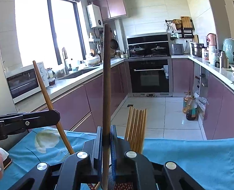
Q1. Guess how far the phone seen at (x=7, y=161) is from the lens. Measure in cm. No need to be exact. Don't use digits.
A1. Thirty-one centimetres

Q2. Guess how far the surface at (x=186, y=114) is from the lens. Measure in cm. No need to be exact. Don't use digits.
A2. One hundred sixty-four centimetres

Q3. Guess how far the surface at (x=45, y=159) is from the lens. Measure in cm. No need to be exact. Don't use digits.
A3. Thirty-six centimetres

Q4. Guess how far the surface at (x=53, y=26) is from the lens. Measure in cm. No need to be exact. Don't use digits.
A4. One hundred fifty-nine centimetres

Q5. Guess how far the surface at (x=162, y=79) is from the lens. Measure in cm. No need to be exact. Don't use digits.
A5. Two hundred thirty-one centimetres

